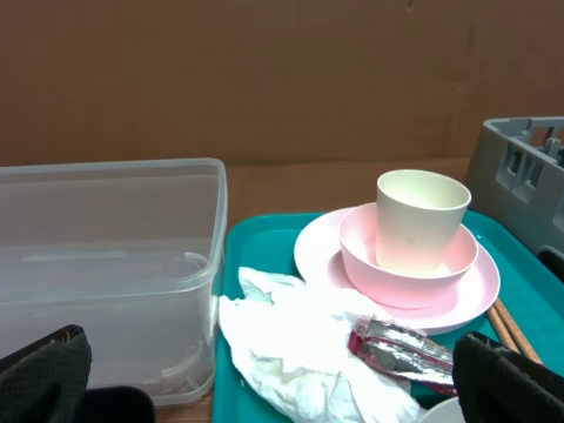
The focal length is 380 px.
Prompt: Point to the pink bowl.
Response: (396, 287)

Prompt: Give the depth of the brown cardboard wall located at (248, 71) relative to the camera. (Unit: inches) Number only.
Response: 21.7

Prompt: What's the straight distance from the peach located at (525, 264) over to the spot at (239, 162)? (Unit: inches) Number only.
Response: not in the image

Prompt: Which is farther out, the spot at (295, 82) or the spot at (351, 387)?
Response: spot at (295, 82)

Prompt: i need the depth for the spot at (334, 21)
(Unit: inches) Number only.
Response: 20.7

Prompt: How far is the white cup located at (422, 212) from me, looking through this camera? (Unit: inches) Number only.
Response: 12.0

